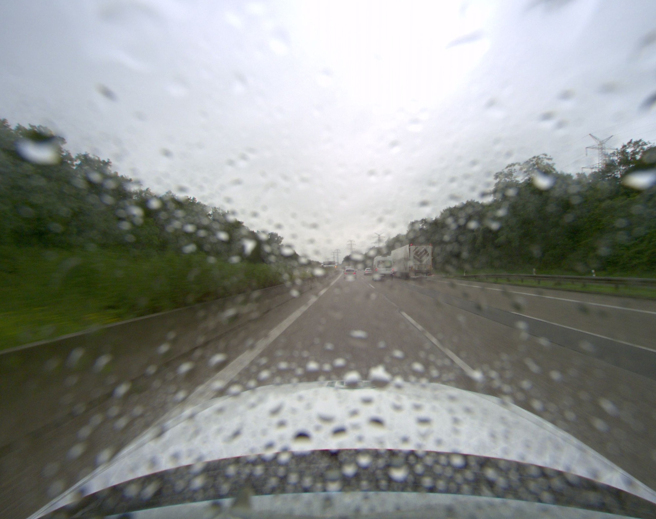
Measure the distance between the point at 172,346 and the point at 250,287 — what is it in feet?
15.6

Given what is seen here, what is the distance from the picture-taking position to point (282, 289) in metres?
13.7

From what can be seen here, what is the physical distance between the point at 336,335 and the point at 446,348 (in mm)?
2410

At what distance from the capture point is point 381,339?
626 cm

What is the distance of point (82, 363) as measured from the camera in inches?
144

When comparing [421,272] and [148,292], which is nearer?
[148,292]

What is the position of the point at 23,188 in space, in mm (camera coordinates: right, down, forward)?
(-35477, -8141, 37914)

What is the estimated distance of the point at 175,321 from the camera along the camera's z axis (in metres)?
5.54

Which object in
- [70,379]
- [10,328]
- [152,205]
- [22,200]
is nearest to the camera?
[10,328]

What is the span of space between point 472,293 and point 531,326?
9.15m

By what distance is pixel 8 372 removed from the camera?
2923 mm

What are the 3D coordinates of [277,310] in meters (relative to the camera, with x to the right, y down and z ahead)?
(-1.79, 1.85, 10.96)

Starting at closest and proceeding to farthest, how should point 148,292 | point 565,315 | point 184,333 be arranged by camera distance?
point 148,292, point 184,333, point 565,315

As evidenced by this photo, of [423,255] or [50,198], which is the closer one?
[423,255]

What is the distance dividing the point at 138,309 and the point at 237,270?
352 cm

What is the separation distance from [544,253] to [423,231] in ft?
67.5

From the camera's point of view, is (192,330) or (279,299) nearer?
(192,330)

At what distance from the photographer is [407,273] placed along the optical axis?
103 feet

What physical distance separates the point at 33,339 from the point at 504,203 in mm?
50294

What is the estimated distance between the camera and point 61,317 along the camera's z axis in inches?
183

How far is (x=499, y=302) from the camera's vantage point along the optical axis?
11863mm

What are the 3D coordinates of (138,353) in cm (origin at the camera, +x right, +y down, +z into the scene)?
(-273, 135, 451)

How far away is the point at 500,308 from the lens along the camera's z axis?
10112 mm
